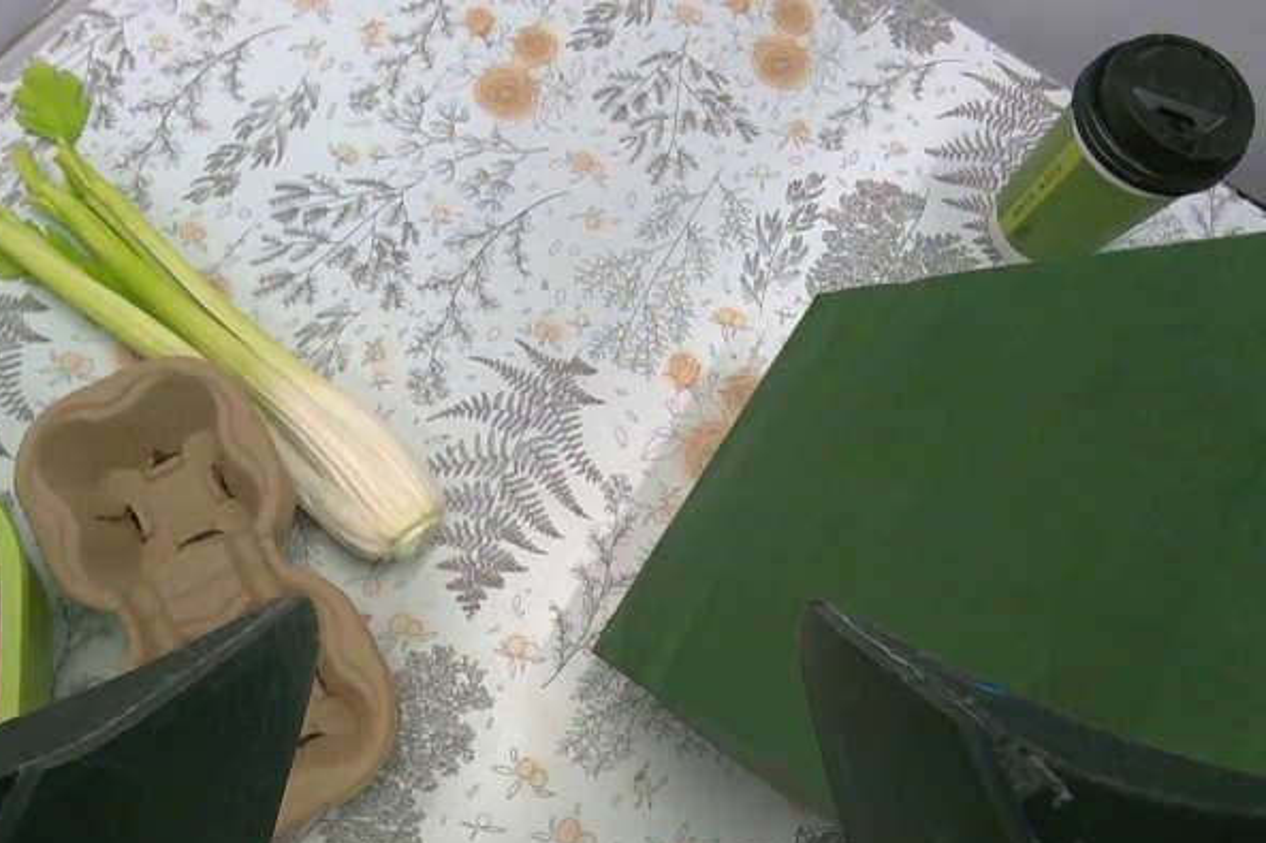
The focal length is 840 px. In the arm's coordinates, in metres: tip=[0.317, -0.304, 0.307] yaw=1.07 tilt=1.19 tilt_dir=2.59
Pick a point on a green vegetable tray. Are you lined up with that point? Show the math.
Green vegetable tray: pixel (26, 619)
Going straight down, the gripper lands at: (496, 727)
Error right in the image ≈ -0.194 m
Error up in the image ≈ 0.034 m
Image right, in the arm's axes = (cos(yaw), sin(yaw)) = (cos(1.07), sin(1.07)) = (0.480, 0.877)
Image up, in the arm's axes = (-sin(yaw), cos(yaw)) = (-0.877, 0.480)
Move = error right · image right + error up · image up = -0.194 · (0.480, 0.877) + 0.034 · (-0.877, 0.480) = (-0.123, -0.154) m
Target = tip + move = (0.317, -0.304) + (-0.123, -0.154) = (0.194, -0.458) m
Distance to move = √((-0.123)² + (-0.154)²) = 0.197 m
Lined up (within 0.02 m)? 0.197 ≥ 0.02, so no
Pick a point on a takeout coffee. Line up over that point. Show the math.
Takeout coffee: pixel (1128, 139)
Going straight down, the gripper lands at: (496, 727)
Error right in the image ≈ 0.300 m
Error up in the image ≈ 0.277 m
Image right, in the arm's axes = (cos(yaw), sin(yaw)) = (cos(1.07), sin(1.07)) = (0.480, 0.877)
Image up, in the arm's axes = (-sin(yaw), cos(yaw)) = (-0.877, 0.480)
Move = error right · image right + error up · image up = 0.300 · (0.480, 0.877) + 0.277 · (-0.877, 0.480) = (-0.099, 0.396) m
Target = tip + move = (0.317, -0.304) + (-0.099, 0.396) = (0.218, 0.092) m
Distance to move = √((-0.099)² + 0.396²) = 0.408 m
Lined up before moving (within 0.02 m)? 0.408 ≥ 0.02, so no
